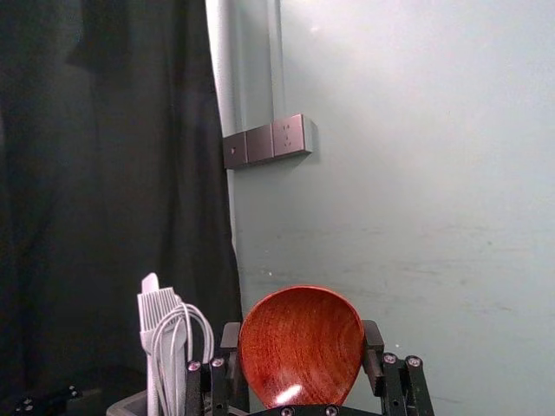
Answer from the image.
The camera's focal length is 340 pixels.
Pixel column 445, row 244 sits 63.6cm from the camera.
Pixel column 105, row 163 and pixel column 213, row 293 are 41.6cm apart.
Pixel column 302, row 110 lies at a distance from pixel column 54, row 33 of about 55.8cm.
